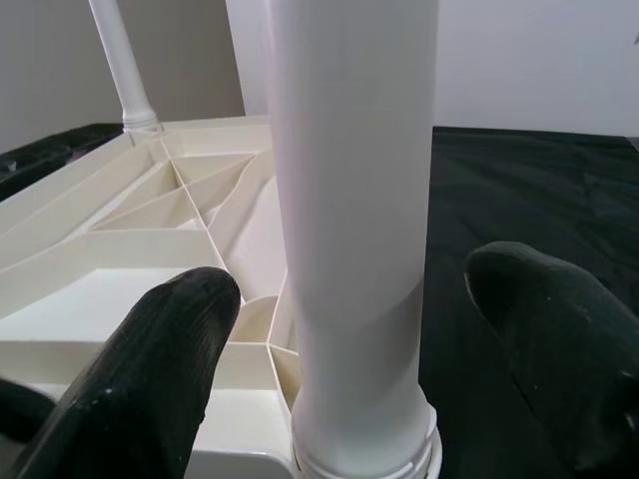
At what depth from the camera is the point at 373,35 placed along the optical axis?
6.4cm

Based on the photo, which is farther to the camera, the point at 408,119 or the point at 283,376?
the point at 283,376

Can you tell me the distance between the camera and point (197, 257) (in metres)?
0.299

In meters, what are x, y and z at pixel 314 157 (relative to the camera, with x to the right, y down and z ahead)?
(-0.001, -0.014, 0.077)

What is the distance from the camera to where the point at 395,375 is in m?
0.104

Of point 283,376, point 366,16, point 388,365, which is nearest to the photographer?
point 366,16

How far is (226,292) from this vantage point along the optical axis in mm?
92

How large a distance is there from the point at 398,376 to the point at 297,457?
5.5cm

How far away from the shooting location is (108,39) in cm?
47.9

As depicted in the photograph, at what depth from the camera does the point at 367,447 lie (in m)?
0.113

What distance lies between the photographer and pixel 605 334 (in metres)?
0.061

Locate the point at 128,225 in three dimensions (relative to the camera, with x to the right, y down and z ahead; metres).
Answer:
(-0.158, -0.007, 0.332)

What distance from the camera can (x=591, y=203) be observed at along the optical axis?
1.311 ft

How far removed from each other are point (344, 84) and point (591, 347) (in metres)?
0.057

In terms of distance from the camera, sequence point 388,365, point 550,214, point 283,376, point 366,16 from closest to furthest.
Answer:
point 366,16 → point 388,365 → point 283,376 → point 550,214

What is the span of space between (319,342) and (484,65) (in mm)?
480

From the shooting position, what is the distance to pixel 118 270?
0.981 ft

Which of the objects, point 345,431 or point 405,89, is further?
point 345,431

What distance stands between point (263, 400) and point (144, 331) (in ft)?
0.426

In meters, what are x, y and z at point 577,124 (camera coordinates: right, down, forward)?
(0.293, -0.125, 0.459)

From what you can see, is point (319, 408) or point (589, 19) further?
point (589, 19)

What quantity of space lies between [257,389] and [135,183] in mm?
344
